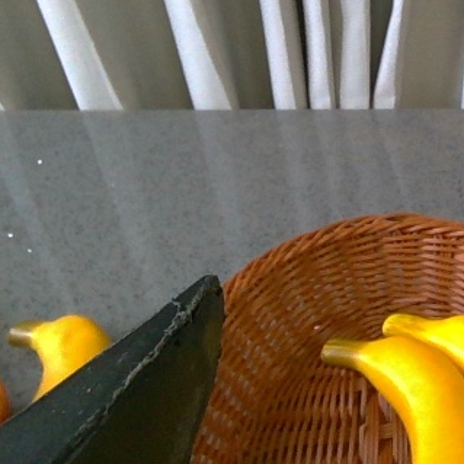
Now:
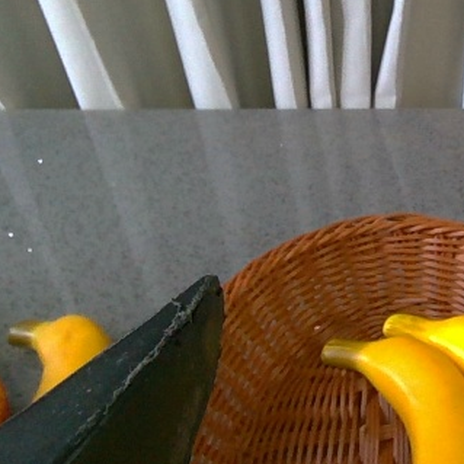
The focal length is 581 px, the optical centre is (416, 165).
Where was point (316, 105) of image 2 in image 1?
[315, 105]
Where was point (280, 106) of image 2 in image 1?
[279, 107]
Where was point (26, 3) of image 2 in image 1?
[26, 4]
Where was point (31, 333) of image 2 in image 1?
[31, 334]
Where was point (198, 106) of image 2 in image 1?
[197, 107]
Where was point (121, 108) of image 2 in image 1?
[120, 109]
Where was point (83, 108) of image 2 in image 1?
[82, 109]
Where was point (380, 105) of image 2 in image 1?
[379, 105]
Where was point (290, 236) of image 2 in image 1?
[289, 236]
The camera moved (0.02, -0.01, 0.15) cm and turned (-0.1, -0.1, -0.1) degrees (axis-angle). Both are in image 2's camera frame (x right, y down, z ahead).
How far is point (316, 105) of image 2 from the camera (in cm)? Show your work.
In image 1: (315, 105)
Lens distortion: small
With the camera's turn undone = (315, 105) rotated by (0.1, 0.1, 0.1) degrees = (316, 104)
Shift in y = 104 - 105 = -1 px, too small to triangulate
Depth ≈ 67.5 cm
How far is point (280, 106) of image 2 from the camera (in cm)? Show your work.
In image 1: (279, 107)
Lens distortion: small
With the camera's turn undone = (279, 107) rotated by (0.1, 0.1, 0.1) degrees = (280, 106)
Shift in x = 280 - 280 = 0 px, too small to triangulate
Depth ≈ 67.9 cm
